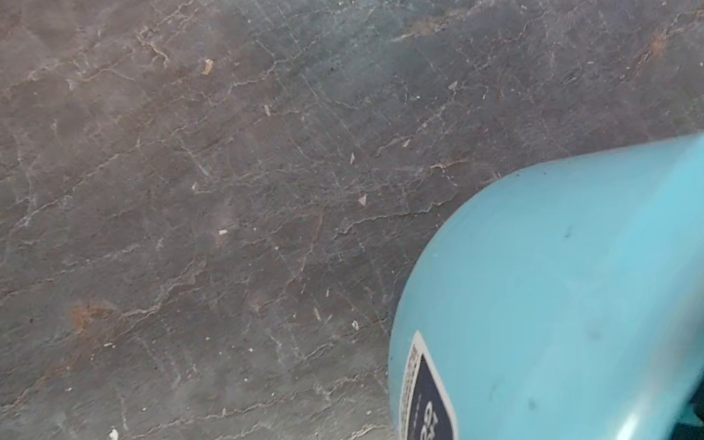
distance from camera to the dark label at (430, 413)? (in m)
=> It's 0.095 metres away.
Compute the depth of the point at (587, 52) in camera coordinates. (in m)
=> The point at (587, 52) sits about 0.304 metres away.
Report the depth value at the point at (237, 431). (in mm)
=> That's 267 millimetres.
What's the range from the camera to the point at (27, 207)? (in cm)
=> Looks like 29.7 centimetres.
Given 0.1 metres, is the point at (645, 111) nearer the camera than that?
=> no
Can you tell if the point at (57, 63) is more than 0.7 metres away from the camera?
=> no
